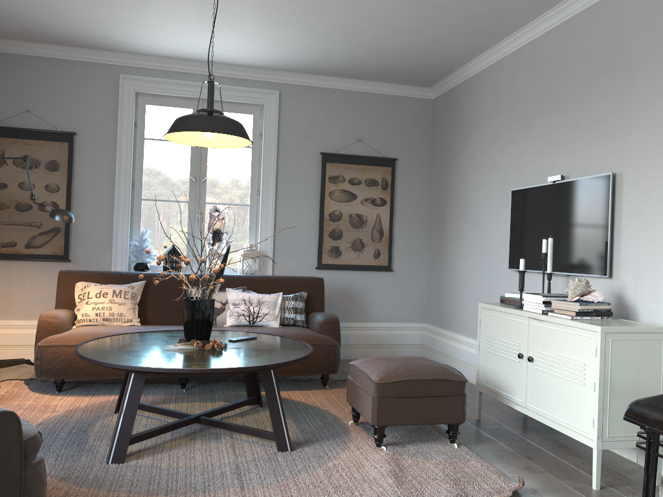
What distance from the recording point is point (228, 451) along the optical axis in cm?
292

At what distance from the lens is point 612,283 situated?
3.32 meters

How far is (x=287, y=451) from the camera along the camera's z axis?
9.74 feet

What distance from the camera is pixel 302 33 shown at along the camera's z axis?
446 cm

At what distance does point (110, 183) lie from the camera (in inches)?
202

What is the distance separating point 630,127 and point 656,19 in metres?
0.57

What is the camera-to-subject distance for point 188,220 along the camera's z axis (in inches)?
210

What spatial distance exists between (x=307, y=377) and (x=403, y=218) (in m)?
1.96

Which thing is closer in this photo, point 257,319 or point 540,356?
point 540,356

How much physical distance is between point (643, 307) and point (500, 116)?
2070mm

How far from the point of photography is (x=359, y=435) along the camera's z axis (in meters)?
3.26

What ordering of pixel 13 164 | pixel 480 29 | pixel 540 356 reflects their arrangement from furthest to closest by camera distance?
pixel 13 164, pixel 480 29, pixel 540 356

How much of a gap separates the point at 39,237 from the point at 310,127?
263 centimetres

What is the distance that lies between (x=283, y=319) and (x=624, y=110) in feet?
9.30

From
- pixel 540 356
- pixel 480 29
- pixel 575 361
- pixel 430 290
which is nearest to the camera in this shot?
pixel 575 361

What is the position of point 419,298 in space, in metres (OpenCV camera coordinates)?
(0.89, 0.55, 5.85)

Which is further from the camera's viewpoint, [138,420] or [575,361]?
[138,420]

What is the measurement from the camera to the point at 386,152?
5766 mm

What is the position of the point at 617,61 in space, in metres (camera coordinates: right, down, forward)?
(1.67, -1.07, 3.35)

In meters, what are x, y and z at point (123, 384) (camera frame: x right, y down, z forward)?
(-1.26, 0.84, 3.47)

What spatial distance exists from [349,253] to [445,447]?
2765 mm

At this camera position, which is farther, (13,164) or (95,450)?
(13,164)

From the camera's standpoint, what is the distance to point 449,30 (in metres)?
4.30
